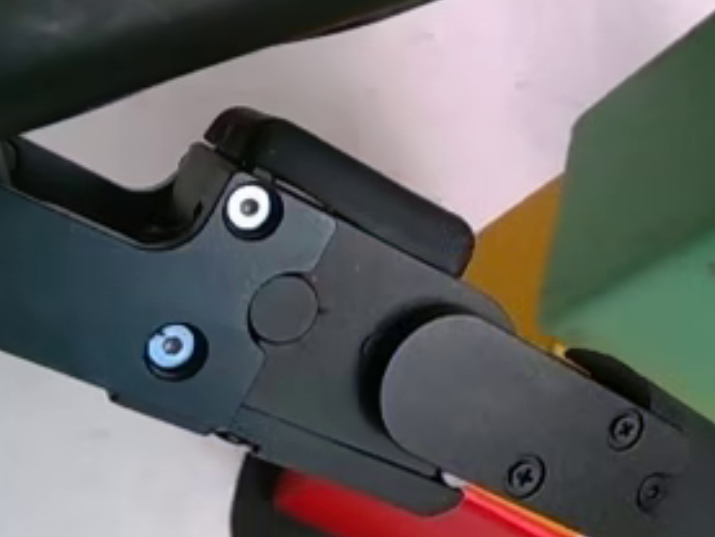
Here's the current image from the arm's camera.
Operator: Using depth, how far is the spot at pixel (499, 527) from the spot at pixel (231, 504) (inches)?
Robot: I get 2.1 inches.
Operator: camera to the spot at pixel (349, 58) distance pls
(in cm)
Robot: Depth: 25.4 centimeters.
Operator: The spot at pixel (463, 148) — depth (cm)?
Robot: It's roughly 26.4 centimeters from the lens.
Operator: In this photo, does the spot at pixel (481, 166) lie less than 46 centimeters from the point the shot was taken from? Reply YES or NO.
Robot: YES
